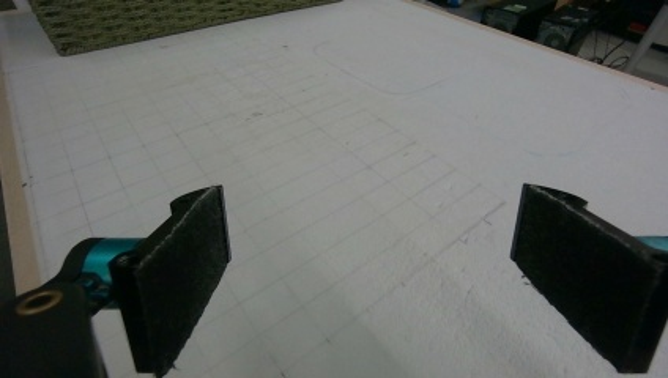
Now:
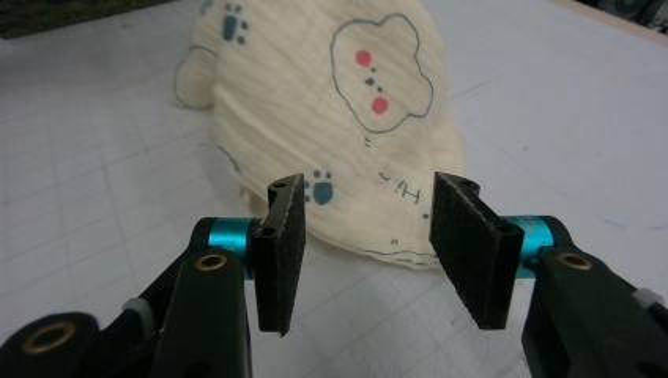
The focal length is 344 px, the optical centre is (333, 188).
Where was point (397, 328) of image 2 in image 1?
[403, 212]
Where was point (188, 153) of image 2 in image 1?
[236, 125]
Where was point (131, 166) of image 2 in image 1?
[195, 134]
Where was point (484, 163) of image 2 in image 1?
[449, 125]
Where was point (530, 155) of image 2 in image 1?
[479, 120]
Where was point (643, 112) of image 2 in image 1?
[552, 95]
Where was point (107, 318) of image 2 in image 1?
hidden
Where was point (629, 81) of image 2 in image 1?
[543, 78]
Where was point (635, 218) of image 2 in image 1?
[548, 152]
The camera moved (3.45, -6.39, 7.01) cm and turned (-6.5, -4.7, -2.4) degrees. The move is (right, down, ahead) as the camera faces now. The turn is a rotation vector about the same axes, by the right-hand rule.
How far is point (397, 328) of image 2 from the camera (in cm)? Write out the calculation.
In image 1: (403, 212)
Lens distortion: small
Corrected for the turn = (403, 212) rotated by (6.5, 4.7, 2.4) degrees = (433, 177)
Parallax in y = 177 - 328 = -151 px
Pixels from centre = 177 - 188 = -11 px
Depth = (focal length · move down - pixels from centre · move ahead) / parallax = (344 · (-6.39) - (-11) · 7.01) / (-151) = (-2198.16 - (-77.11)) / (-151) = -2121.05 / (-151) = 14.0 cm
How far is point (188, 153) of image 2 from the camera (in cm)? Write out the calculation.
In image 1: (236, 125)
Lens distortion: small
Corrected for the turn = (236, 125) rotated by (6.5, 4.7, 2.4) degrees = (267, 82)
Parallax in x = 267 - 188 = 79 px
Pixels from centre = 267 - 333 = -66 px
Depth = (focal length · move right - pixels from centre · move ahead) / parallax = (344 · 3.45 - (-66) · 7.01) / 79 = (1186.8 - (-462.66)) / 79 = 1649.46 / 79 = 20.9 cm
